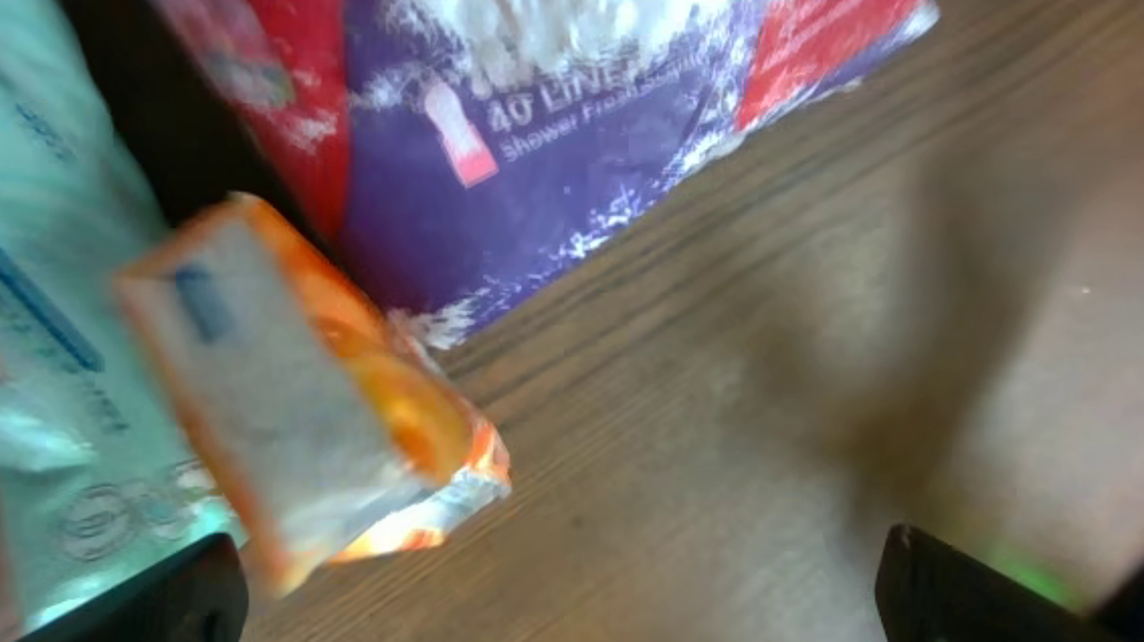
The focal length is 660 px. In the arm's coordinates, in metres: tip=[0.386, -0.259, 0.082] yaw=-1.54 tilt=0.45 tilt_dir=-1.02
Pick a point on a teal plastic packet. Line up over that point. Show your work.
Teal plastic packet: at (41, 400)
Where the gripper would land: (435, 388)
Error right in the image: about -0.072 m
Error up in the image: about 0.018 m
Image right, in the arm's axes = (cos(yaw), sin(yaw)) = (cos(-1.54), sin(-1.54)) = (0.031, -1.000)
Image up, in the arm's axes = (-sin(yaw), cos(yaw)) = (1.000, 0.031)
Move = error right * image right + error up * image up = -0.072 * (0.031, -1.000) + 0.018 * (1.000, 0.031) = (0.016, 0.073) m
New position = tip + move = (0.386, -0.259) + (0.016, 0.073) = (0.402, -0.186) m
Length of the move = sqrt(0.016^2 + 0.073^2) = 0.075 m
Lined up to begin with (within 0.02 m)? 0.075 >= 0.02, so no
